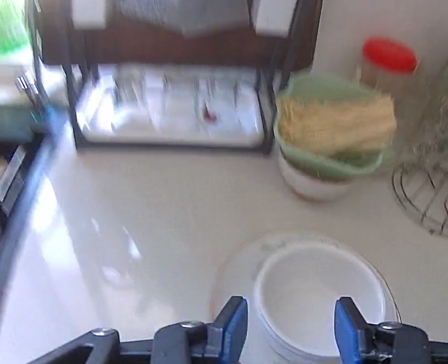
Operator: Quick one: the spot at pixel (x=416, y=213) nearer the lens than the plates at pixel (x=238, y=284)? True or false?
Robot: false
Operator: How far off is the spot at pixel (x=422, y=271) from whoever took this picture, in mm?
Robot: about 487 millimetres
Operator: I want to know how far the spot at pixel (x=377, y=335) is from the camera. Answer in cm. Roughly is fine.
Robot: about 10 centimetres
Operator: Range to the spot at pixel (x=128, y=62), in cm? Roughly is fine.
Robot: about 57 centimetres
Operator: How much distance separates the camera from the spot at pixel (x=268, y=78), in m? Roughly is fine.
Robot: about 0.58 metres
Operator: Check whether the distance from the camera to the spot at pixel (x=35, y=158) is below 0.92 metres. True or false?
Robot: true
